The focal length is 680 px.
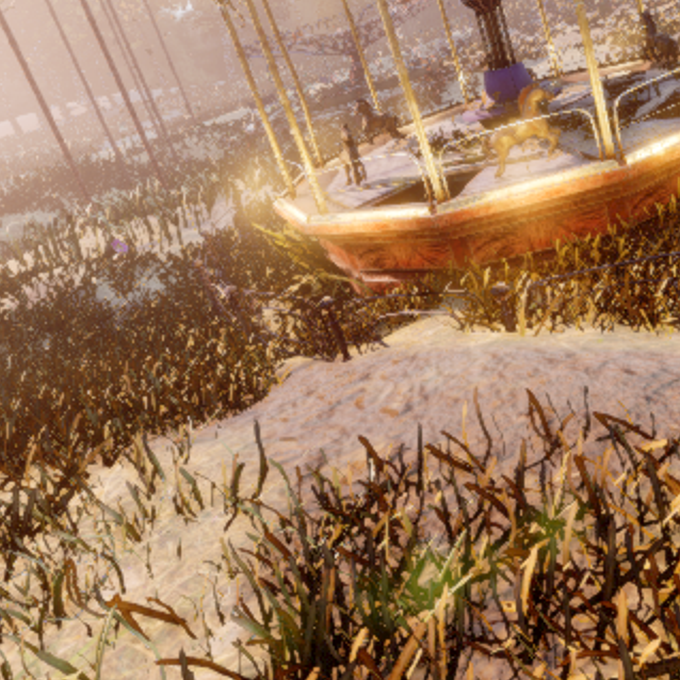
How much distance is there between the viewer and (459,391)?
195 inches

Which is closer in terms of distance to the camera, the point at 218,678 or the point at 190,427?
the point at 218,678

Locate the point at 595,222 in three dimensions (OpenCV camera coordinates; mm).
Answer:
(2914, -1341, 7308)

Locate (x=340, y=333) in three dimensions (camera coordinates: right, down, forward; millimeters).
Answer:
(43, -109, 7339)

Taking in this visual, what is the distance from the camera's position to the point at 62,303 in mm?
12866

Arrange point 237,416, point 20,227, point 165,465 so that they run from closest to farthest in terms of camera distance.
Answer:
point 165,465 → point 237,416 → point 20,227

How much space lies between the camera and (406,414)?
16.2 feet

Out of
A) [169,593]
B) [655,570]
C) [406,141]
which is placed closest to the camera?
[655,570]

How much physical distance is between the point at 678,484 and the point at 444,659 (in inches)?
46.2

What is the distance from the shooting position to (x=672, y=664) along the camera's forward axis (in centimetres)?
220

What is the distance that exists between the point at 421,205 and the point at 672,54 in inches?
240

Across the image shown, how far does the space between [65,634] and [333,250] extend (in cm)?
700

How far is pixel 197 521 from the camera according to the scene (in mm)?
4257

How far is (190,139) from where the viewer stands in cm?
3522

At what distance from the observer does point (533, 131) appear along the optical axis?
7457 mm

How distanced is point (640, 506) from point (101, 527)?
10.6ft

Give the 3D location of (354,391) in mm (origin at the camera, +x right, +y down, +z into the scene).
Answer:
(163, 396, 5887)

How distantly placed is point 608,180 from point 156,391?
486 cm

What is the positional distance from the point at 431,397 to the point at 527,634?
2.60 m

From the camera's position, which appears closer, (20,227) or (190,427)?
(190,427)

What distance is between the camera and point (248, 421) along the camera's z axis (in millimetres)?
6106

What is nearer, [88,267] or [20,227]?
[88,267]

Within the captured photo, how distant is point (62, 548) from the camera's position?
4453 millimetres
